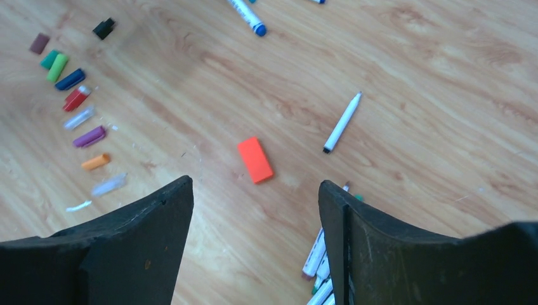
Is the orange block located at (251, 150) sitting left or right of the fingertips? Left
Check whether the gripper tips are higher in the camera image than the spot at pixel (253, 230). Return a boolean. True
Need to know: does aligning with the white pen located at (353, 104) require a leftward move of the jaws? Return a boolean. False
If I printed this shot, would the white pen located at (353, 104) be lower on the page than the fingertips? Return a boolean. False
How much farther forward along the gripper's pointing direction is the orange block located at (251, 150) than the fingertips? 11.8 centimetres
